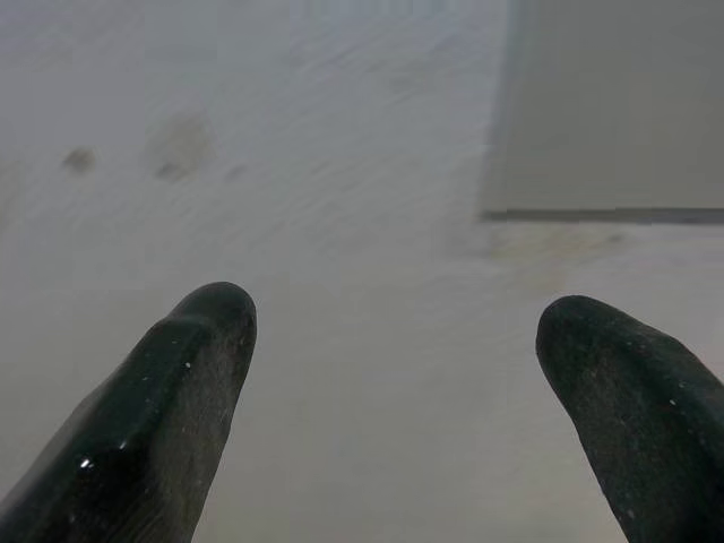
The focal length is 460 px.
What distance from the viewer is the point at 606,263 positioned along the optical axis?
272 mm

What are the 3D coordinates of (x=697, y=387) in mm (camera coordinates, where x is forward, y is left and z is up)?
(64, -46, -16)

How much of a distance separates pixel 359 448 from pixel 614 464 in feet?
0.77

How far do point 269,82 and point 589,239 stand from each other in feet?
0.63

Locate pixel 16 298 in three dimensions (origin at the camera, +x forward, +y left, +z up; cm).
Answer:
(20.3, 15.5, -1.3)

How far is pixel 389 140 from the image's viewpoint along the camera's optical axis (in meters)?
0.21

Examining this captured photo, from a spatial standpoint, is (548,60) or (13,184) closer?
(13,184)

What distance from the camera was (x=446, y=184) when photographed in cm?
22.8

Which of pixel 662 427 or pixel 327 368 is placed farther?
pixel 327 368

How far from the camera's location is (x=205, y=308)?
0.09m

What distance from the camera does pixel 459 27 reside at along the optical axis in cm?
19.8

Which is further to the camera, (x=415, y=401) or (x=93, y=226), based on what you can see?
(x=415, y=401)

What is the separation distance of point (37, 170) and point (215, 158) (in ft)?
0.23

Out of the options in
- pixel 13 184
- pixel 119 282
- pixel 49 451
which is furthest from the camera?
pixel 119 282

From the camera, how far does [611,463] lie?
3.02 inches

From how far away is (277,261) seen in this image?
0.22 m

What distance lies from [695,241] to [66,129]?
0.34 m

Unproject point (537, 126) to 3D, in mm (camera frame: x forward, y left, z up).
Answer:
(225, -85, 71)

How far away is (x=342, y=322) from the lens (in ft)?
0.81

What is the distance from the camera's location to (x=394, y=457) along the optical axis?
0.990 feet

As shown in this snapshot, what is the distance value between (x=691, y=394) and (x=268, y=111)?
179mm

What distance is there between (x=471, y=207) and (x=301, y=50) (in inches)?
4.36

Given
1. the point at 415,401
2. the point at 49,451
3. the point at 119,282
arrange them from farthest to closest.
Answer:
1. the point at 415,401
2. the point at 119,282
3. the point at 49,451
